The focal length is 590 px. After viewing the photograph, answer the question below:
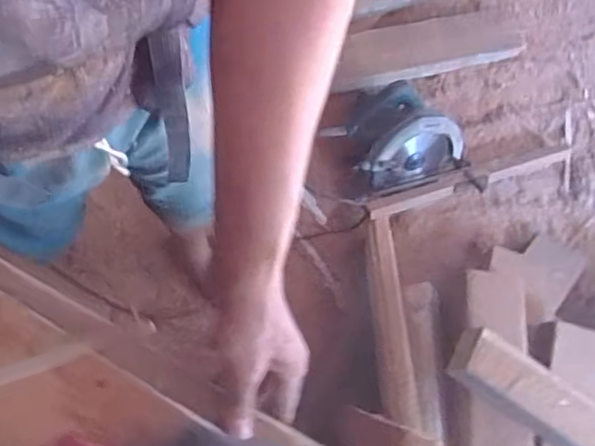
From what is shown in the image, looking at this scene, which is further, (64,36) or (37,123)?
(37,123)

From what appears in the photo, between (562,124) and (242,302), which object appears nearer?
(242,302)

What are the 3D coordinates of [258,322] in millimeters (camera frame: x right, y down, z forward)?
(-29, 70, 411)

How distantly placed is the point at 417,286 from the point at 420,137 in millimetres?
289

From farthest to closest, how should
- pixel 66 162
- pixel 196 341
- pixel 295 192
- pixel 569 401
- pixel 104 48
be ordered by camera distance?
pixel 196 341 → pixel 569 401 → pixel 66 162 → pixel 295 192 → pixel 104 48

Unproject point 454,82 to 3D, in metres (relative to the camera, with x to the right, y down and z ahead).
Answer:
(0.334, -0.308, 1.342)

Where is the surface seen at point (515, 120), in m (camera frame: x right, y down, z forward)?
(0.458, -0.221, 1.332)

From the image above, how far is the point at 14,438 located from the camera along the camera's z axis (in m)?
0.385

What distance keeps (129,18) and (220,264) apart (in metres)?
0.179

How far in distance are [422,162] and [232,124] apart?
87.8 cm

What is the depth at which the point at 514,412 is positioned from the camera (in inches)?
36.06

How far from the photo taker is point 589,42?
1399mm

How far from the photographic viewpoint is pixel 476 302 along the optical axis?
103.1 cm

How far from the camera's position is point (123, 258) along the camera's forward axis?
1.196m

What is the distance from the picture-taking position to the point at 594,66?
1.382m

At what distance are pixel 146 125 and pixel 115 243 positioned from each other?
2.266ft

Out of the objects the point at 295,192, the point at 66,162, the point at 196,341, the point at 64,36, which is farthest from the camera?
the point at 196,341

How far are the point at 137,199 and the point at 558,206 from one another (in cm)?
87.1

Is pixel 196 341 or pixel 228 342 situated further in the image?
pixel 196 341

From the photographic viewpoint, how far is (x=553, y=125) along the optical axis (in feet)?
4.375

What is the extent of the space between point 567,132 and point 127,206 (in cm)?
95.1

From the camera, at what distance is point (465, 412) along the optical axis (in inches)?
39.29

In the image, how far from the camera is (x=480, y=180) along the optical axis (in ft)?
4.029
